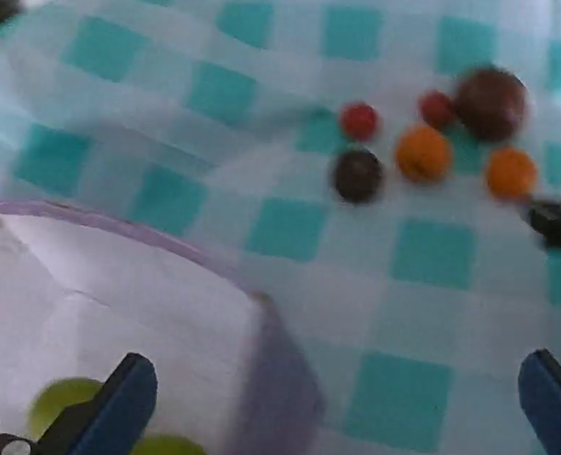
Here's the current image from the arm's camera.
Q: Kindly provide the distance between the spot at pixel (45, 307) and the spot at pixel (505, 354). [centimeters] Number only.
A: 35.1
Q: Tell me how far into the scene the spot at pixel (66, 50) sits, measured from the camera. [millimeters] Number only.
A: 318
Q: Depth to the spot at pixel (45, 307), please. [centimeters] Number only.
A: 33.4
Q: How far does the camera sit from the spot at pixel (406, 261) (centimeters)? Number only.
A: 30.1
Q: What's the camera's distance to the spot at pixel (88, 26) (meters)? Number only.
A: 0.331
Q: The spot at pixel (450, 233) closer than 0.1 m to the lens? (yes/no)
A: no
